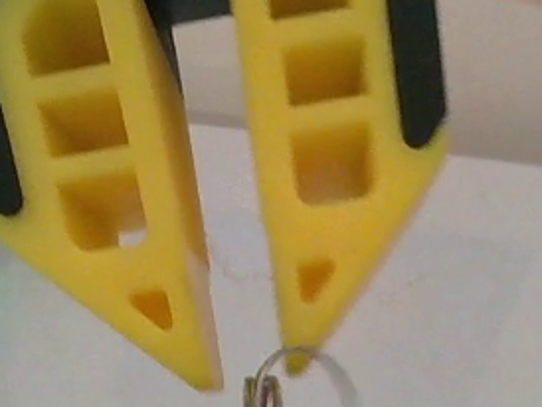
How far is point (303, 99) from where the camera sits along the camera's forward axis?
108 millimetres

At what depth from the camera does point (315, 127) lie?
0.10 metres

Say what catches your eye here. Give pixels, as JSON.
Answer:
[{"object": "small split ring", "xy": [281, 382]}]

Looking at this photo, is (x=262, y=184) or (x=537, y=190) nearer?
(x=262, y=184)

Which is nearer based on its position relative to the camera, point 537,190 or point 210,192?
point 210,192

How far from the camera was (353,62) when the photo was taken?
0.10 metres

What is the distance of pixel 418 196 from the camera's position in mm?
103

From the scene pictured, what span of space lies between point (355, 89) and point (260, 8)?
0.059 ft

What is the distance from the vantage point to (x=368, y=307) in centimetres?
46.2

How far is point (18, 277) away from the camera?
1.420 feet

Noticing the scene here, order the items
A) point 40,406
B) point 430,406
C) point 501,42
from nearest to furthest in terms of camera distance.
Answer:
point 40,406 → point 430,406 → point 501,42

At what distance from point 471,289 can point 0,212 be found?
1.408ft

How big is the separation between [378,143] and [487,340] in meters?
0.38

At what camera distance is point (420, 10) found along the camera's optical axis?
0.10 m

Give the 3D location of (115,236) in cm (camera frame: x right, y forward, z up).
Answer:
(-2.3, 11.6, -0.5)

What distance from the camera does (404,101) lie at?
0.330 feet

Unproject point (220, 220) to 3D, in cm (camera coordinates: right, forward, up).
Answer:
(-3.4, 51.8, -1.1)
